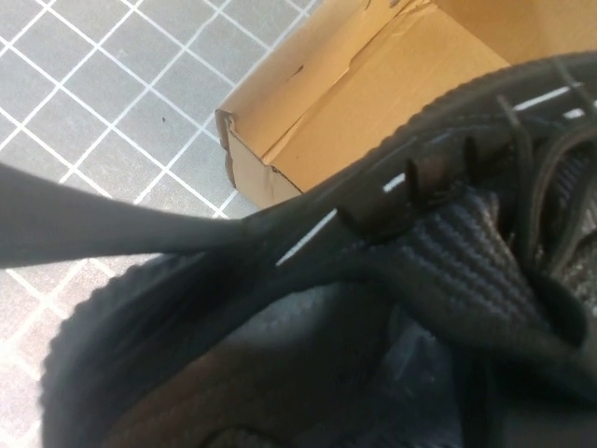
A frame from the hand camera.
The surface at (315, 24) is 13.7cm above the work surface.
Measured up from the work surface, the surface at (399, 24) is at 2.3cm.
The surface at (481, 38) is 1.6cm above the work surface.
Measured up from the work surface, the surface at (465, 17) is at 2.2cm.
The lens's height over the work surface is 38.4cm.
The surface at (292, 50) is 13.4cm above the work surface.
